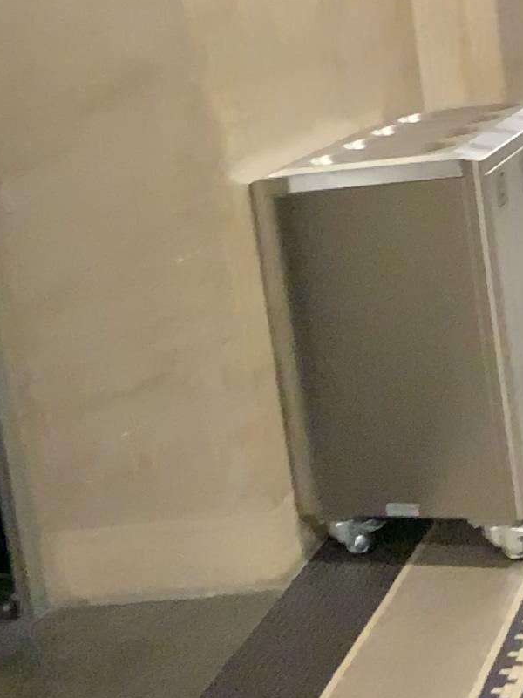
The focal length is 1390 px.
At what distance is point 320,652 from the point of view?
316cm

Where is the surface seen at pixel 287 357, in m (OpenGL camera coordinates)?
(0.06, -0.02, -3.49)

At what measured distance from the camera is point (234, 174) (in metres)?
3.48

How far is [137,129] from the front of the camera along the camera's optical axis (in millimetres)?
3260

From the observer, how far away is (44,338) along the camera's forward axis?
134 inches

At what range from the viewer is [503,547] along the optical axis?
3.57 meters

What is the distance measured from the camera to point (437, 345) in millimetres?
3367

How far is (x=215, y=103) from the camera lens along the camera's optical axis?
339 centimetres

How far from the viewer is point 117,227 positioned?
3326mm

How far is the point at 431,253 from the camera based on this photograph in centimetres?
331
